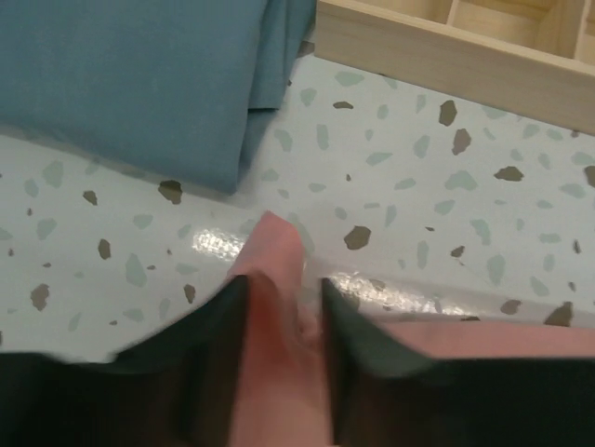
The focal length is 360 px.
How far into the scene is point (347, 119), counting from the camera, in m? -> 0.256 metres.
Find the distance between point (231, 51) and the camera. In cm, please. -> 21.7 centimetres.
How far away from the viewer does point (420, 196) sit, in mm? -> 246 millimetres.
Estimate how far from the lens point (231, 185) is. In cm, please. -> 21.6 centimetres.
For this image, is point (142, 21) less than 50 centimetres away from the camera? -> Yes.
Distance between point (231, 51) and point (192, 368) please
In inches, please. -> 7.8 inches.
